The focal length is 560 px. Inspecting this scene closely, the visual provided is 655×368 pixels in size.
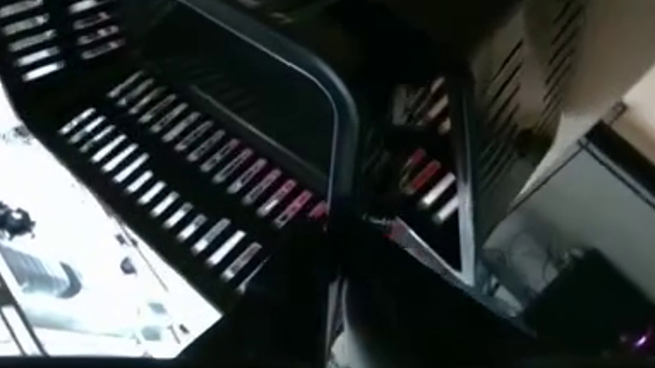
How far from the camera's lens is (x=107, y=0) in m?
0.241

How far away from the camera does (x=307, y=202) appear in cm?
23.7

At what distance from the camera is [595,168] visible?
443mm

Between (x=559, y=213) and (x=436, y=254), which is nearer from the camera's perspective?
(x=436, y=254)

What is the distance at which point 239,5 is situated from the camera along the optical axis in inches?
3.75

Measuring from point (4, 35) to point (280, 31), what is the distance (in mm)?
181

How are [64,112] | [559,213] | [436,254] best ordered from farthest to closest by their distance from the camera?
[559,213] > [64,112] > [436,254]

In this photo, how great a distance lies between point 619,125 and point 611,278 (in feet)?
0.446

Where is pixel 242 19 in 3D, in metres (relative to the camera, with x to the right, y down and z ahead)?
(-0.015, -0.028, 0.093)

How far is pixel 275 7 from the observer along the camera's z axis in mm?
97

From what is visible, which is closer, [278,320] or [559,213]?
[278,320]

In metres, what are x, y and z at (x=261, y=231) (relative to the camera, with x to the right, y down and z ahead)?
(-0.027, 0.019, 0.228)

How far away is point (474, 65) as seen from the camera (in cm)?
10.1

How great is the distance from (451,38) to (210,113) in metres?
0.169

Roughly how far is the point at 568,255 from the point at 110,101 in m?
0.391

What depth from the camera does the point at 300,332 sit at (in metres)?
0.063

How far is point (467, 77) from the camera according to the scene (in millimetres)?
101

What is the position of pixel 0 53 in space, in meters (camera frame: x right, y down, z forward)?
(-0.136, -0.054, 0.219)

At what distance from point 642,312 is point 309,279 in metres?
0.478

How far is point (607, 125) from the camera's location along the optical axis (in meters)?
0.424

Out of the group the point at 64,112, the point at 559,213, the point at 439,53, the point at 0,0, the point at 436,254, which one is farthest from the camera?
the point at 559,213

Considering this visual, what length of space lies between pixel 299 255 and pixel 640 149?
40.3cm

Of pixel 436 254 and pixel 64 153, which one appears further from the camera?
pixel 64 153
